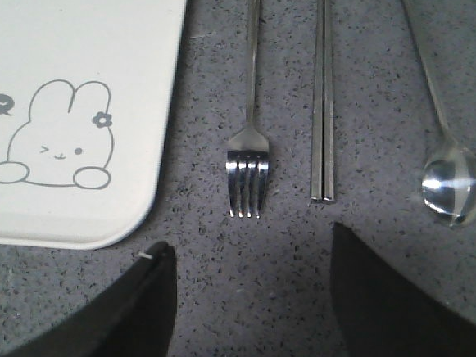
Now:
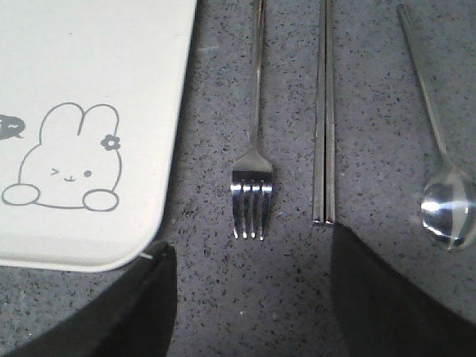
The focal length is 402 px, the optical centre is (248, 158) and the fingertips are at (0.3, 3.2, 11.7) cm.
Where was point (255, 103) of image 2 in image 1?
[251, 79]
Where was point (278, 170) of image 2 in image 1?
[275, 148]
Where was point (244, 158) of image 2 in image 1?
[240, 135]
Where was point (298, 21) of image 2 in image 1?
out of view
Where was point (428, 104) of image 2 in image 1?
[429, 80]
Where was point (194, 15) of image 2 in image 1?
out of view
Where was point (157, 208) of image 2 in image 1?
[150, 186]
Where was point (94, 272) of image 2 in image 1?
[85, 249]
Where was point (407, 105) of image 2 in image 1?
[407, 81]
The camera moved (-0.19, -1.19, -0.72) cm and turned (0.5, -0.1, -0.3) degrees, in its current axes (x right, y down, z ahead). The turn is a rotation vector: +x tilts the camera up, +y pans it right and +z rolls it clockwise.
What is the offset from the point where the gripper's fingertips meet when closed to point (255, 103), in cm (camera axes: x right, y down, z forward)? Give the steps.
In image 1: (251, 79)
Lens distortion: small
With the camera's turn undone = (251, 79) rotated by (-0.5, 0.1, 0.3) degrees = (252, 83)
Disparity in y = 83 - 103 = -20 px
Pixels from centre = 83 - 158 = -75 px
Depth = (focal length * move down - pixels from centre * move ahead) / disparity = (402 * (-1.19) - (-75) * (-0.72)) / (-20) = (-478.38 - 54) / (-20) = -532.38 / (-20) = 26.6 cm
Right of the camera = (x - centre x) * depth / focal length = (255 - 248) * 26.6 / 402 = 0.5 cm
Down from the camera = (y - centre y) * depth / focal length = (103 - 158) * 26.6 / 402 = -3.6 cm
Offset = (right, down, depth) - fingertips = (0.5, -3.6, 26.6) - (0.3, 3.2, 11.7) = (0.2, -6.8, 14.9) cm
Between the fingers? no
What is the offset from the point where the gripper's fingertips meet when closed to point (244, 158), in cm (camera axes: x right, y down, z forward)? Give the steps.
In image 1: (240, 135)
Lens distortion: small
With the camera's turn undone = (240, 135) rotated by (-0.5, 0.1, 0.3) degrees = (241, 138)
Disparity in y = 138 - 158 = -20 px
Pixels from centre = 138 - 158 = -20 px
Depth = (focal length * move down - pixels from centre * move ahead) / disparity = (402 * (-1.19) - (-20) * (-0.72)) / (-20) = (-478.38 - 14.4) / (-20) = -492.78 / (-20) = 24.6 cm
Right of the camera = (x - centre x) * depth / focal length = (244 - 248) * 24.6 / 402 = -0.2 cm
Down from the camera = (y - centre y) * depth / focal length = (158 - 158) * 24.6 / 402 = 0.0 cm
Offset = (right, down, depth) - fingertips = (-0.2, 0.0, 24.6) - (0.3, 3.2, 11.7) = (-0.5, -3.2, 12.9) cm
Between the fingers? no
